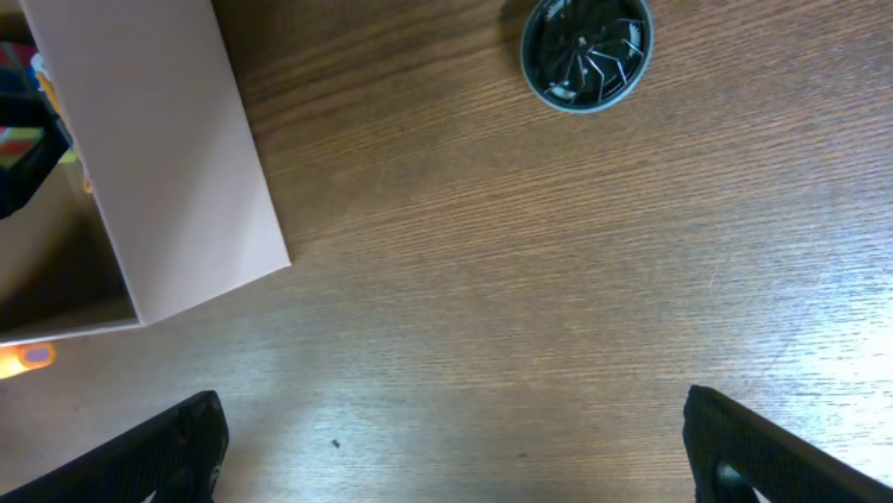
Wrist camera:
How far the fingers are from the small black wheel? (Unit: centimeters) Leave out the unit.
15.7

